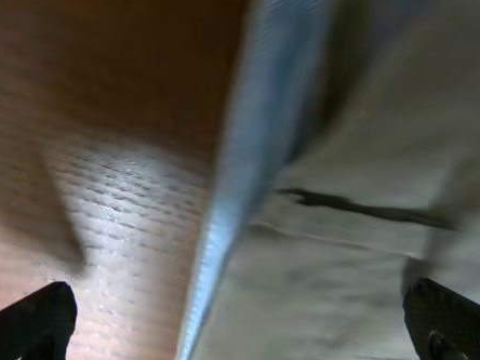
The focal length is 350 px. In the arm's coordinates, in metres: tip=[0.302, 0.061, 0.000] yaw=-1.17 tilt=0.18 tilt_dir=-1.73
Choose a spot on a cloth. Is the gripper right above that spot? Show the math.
Cloth: at (400, 250)
Where the gripper would land: (231, 271)
Error right in the picture ≈ 0.052 m
Error up in the picture ≈ 0.003 m
Picture right, in the arm's axes = (cos(yaw), sin(yaw)) = (cos(-1.17), sin(-1.17)) = (0.390, -0.921)
Picture up, in the arm's axes = (-sin(yaw), cos(yaw)) = (0.921, 0.390)
Move = error right × picture right + error up × picture up = 0.052 × (0.390, -0.921) + 0.003 × (0.921, 0.390) = (0.023, -0.047) m
Target = tip + move = (0.302, 0.061) + (0.023, -0.047) = (0.325, 0.014) m
Distance to move = √(0.023² + (-0.047)²) = 0.052 m
Lined up (within 0.02 m)? 0.052 ≥ 0.02, so no
